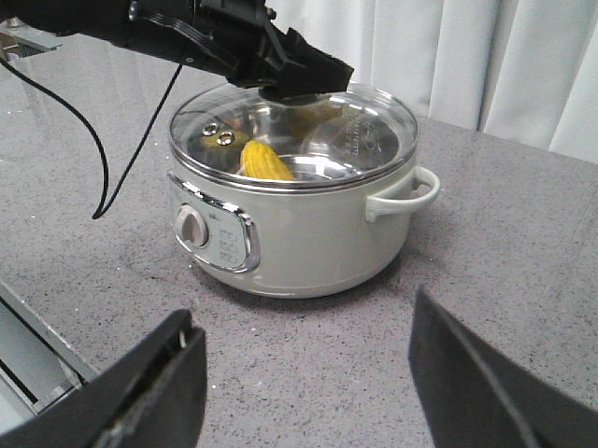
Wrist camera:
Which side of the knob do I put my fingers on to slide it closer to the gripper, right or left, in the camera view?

left

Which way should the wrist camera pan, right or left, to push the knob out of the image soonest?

right

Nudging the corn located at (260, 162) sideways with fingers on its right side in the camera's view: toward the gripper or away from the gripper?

away from the gripper

